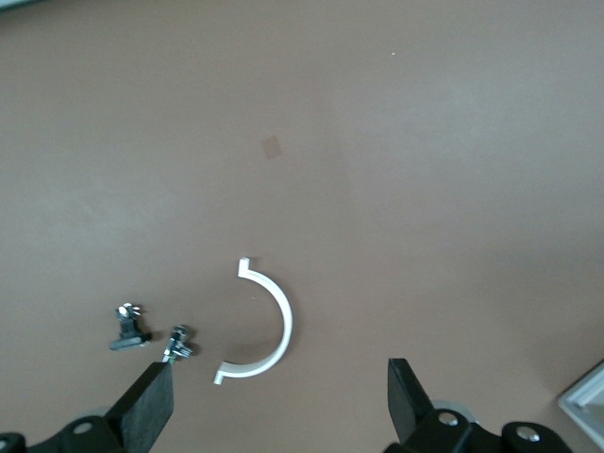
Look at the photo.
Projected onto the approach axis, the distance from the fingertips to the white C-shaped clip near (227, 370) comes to 36.7 centimetres.
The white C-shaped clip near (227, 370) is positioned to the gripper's left.
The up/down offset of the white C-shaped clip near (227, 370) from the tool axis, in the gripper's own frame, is 18.0 centimetres down.
